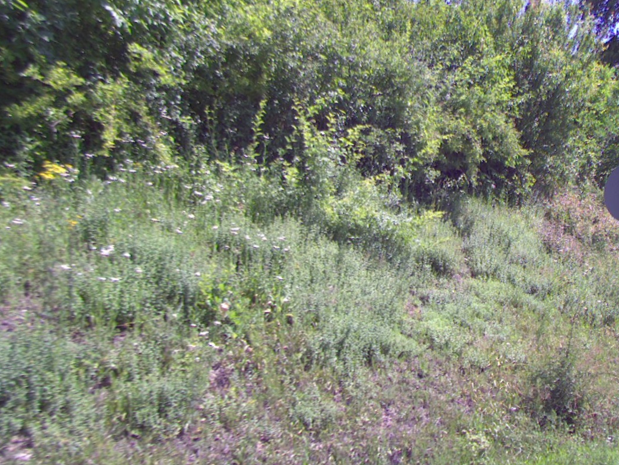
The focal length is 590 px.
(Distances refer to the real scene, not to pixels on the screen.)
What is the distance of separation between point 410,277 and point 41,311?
3.53 metres

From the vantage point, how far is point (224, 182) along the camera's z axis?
655 centimetres

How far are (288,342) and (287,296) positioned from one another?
458mm

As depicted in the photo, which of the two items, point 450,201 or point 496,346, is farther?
point 450,201

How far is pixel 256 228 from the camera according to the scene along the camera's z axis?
619 cm

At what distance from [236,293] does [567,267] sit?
5152mm

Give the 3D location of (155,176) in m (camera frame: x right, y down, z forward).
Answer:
(-1.38, -0.48, 5.68)

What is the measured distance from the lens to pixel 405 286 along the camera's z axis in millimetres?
6062

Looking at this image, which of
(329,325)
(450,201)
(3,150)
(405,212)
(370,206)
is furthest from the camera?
(450,201)

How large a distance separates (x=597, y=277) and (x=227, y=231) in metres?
5.58

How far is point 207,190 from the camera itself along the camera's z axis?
6252mm

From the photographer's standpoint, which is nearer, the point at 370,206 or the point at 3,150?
the point at 3,150

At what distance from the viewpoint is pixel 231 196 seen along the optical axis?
640cm

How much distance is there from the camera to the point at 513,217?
9.06 meters

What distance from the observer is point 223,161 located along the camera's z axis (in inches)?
263

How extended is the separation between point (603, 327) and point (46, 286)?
20.7ft

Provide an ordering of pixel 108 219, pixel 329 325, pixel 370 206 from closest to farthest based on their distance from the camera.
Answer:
pixel 329 325 → pixel 108 219 → pixel 370 206

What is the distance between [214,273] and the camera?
16.7ft

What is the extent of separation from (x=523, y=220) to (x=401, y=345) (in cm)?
486

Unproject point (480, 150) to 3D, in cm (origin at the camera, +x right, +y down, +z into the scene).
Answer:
(277, -129, 935)

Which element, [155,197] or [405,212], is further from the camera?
[405,212]

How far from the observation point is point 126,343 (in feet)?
14.2

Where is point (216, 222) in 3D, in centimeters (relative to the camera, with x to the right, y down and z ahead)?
(-81, -8, 547)
